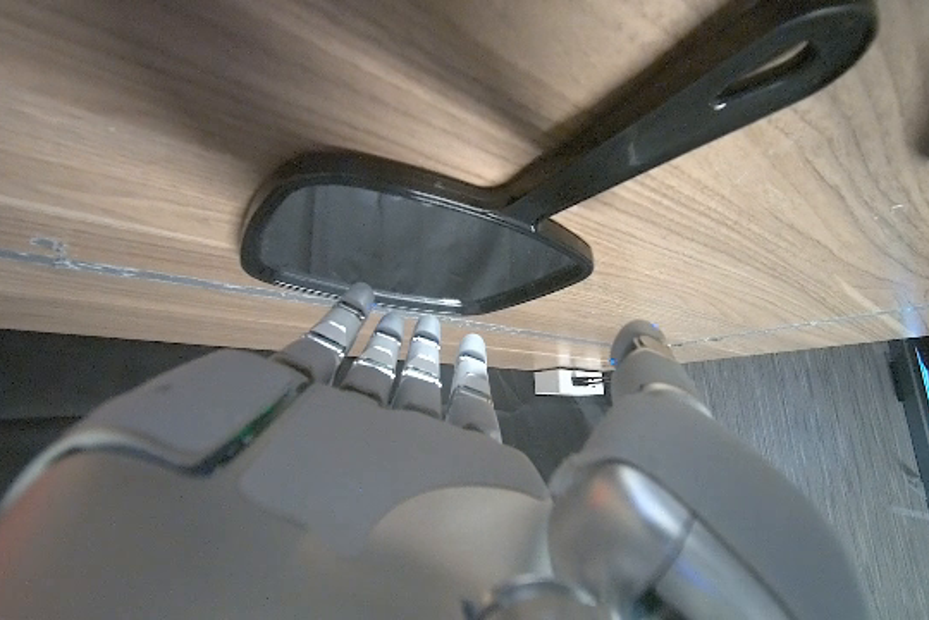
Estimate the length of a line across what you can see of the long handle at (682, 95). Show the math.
Real span ≈ 2.9 cm
Edge pixels: (664, 56), (705, 144)
Span in pixels = √((705 - 664)² + (144 - 56)²) = 97 px
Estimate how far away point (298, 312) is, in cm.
34.2
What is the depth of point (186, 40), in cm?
9.6
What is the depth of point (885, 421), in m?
1.255
